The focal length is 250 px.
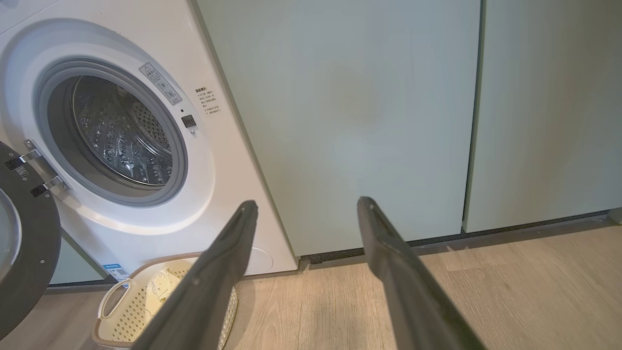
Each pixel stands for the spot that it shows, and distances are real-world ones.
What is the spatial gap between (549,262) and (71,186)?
1.20m

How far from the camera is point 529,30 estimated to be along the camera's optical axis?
36.7 cm

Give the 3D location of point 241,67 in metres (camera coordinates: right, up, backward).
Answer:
(-0.117, 0.181, -0.402)

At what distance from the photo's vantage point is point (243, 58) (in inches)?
15.55

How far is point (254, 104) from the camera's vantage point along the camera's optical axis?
1.425ft

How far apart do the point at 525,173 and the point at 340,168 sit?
0.40m

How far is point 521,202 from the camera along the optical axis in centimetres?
54.4

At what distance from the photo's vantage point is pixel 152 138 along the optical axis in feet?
1.78

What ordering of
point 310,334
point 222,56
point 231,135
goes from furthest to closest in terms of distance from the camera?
point 310,334
point 231,135
point 222,56

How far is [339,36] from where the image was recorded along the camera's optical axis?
0.38 metres

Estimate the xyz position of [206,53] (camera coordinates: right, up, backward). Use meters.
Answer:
(-0.172, 0.200, -0.390)

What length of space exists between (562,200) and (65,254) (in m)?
1.36

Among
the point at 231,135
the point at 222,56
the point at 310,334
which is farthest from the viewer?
the point at 310,334

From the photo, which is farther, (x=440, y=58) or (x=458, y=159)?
(x=458, y=159)

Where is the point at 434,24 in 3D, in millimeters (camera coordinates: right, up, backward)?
(191, 235, -368)

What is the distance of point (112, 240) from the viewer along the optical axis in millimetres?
641

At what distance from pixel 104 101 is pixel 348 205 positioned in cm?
59.0

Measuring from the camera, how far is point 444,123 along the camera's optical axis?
450mm

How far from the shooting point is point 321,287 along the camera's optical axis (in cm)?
64.4

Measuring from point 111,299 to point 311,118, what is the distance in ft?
2.17

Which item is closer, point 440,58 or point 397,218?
point 440,58

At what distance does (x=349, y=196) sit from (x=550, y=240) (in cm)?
57.1

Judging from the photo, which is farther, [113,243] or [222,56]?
[113,243]
